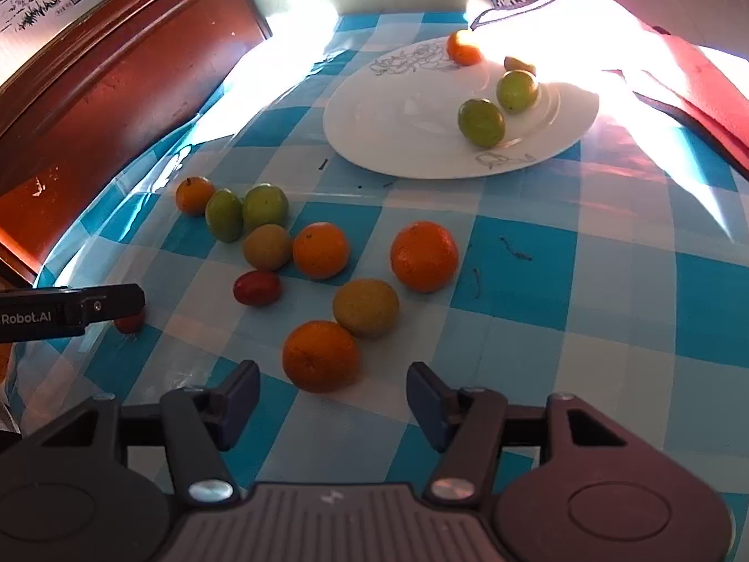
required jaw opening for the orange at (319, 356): 1.3 inches
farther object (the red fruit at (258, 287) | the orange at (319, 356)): The red fruit
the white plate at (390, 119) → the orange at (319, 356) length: 7.6 inches
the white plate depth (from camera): 11.2 inches
